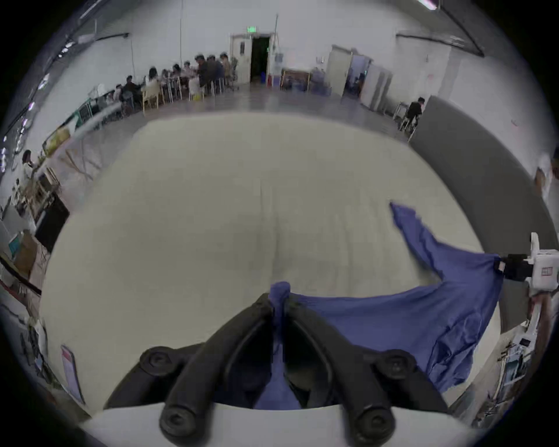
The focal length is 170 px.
Which is nearer in depth, the surface at column 349, row 258 or the surface at column 151, row 141?

surface at column 349, row 258

Say which is nearer to the lens: the surface at column 164, row 182 or the surface at column 355, row 89.

surface at column 164, row 182

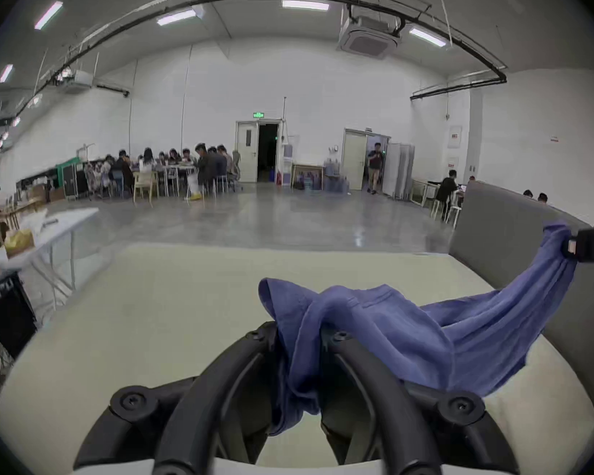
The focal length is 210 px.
Which is nearer in depth, the surface at column 163, row 259 or the surface at column 252, row 155?

surface at column 163, row 259

Say which is nearer to the lens: the surface at column 319, row 92 or the surface at column 358, row 178.

surface at column 319, row 92

